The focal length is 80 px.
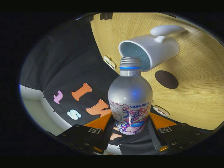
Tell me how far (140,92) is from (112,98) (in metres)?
0.035

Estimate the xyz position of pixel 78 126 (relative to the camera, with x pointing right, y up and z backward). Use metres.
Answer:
(-0.048, -0.062, -0.078)

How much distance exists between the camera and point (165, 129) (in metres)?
0.055

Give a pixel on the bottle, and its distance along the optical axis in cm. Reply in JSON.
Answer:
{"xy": [130, 98], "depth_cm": 8.3}

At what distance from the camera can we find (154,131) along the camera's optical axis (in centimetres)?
6.4

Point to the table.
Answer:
(205,88)

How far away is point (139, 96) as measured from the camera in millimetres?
82

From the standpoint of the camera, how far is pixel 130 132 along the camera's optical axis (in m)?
0.107

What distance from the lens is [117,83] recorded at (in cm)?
9.5

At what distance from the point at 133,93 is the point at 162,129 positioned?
0.061 meters

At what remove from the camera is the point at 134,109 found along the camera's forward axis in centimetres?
8.6

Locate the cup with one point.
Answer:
(150, 50)

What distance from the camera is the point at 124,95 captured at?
8.5cm

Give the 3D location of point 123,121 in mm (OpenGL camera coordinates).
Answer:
(15, -65, -100)

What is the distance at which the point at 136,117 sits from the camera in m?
0.091
